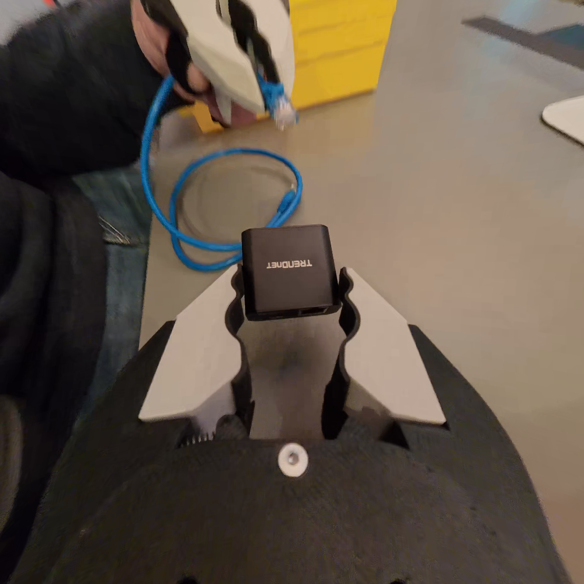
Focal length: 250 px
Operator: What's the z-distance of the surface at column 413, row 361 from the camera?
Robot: That's 7.7 cm.
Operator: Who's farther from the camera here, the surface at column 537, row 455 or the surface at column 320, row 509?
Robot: Probably the surface at column 537, row 455.
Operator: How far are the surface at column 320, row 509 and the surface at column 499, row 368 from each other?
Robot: Approximately 16.7 cm.
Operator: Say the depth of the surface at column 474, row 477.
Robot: 5.1 cm, roughly.
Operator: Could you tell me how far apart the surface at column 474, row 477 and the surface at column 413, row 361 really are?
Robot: Around 3.1 cm, point to point.
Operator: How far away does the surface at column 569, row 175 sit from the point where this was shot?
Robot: 22.9 cm.
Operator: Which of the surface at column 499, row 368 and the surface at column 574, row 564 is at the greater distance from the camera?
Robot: I think the surface at column 499, row 368.
